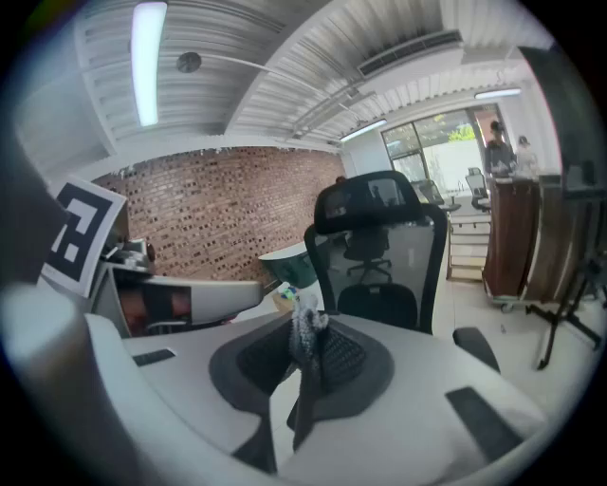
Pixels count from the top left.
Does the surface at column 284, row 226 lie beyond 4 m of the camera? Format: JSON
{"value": false}
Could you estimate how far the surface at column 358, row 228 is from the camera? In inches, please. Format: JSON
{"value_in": 17.9}
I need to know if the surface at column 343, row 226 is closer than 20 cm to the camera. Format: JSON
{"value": false}
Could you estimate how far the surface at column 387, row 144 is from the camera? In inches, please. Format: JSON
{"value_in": 120.1}
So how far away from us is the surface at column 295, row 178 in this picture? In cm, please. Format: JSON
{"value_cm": 268.6}
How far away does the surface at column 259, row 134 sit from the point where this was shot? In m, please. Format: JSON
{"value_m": 2.144}
